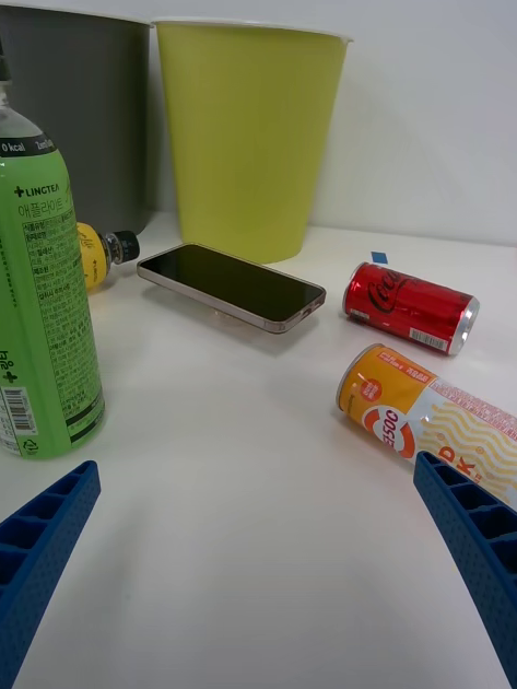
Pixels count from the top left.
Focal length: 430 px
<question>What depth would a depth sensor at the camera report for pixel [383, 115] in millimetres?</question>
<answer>553 mm</answer>
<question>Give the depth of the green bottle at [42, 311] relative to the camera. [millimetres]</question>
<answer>197 mm</answer>
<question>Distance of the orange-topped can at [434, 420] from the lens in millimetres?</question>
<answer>232 mm</answer>
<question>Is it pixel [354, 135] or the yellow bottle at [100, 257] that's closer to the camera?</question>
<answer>the yellow bottle at [100, 257]</answer>
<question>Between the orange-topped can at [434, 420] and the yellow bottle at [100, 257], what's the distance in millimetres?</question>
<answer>316 mm</answer>
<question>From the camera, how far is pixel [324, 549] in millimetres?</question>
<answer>211 mm</answer>
